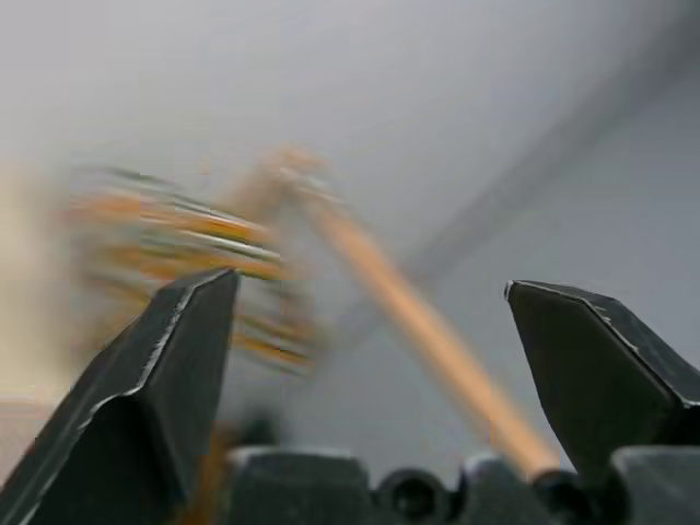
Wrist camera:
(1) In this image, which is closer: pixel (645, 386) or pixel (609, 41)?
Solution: Pixel (645, 386).
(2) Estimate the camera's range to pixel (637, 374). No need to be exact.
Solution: Roughly 64 mm.
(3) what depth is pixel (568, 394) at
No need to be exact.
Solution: Roughly 80 mm.
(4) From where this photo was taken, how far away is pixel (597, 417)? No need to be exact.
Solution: Roughly 72 mm.
